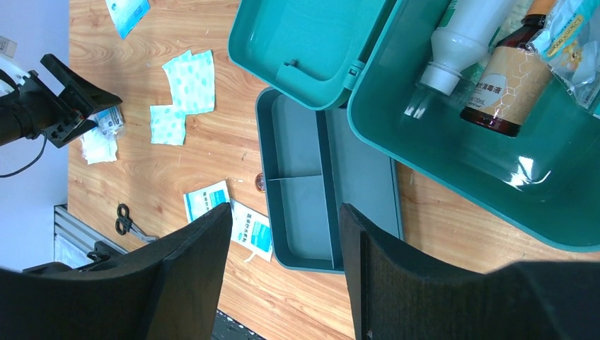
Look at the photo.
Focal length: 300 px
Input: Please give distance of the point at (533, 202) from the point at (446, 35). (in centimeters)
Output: Approx. 15.0cm.
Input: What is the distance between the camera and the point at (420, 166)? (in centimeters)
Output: Approx. 18.7cm.
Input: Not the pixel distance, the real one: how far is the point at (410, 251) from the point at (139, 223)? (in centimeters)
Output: Approx. 58.4cm.
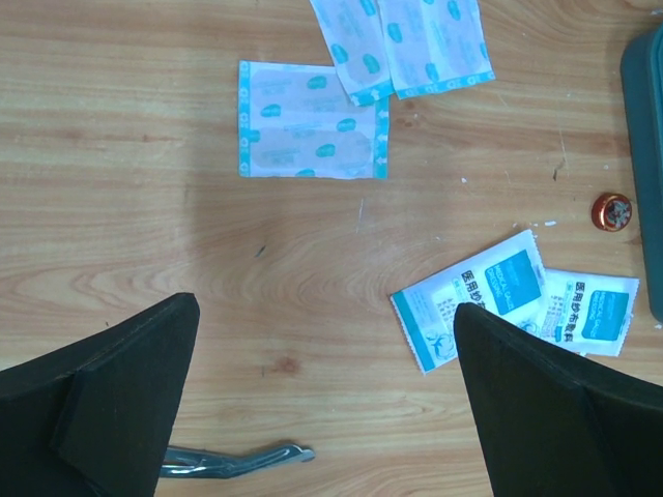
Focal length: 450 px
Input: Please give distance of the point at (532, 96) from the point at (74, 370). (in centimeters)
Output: Approx. 29.4cm.
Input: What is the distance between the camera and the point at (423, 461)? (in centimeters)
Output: Approx. 31.1cm.
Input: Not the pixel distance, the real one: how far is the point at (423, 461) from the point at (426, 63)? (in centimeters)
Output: Approx. 26.2cm.
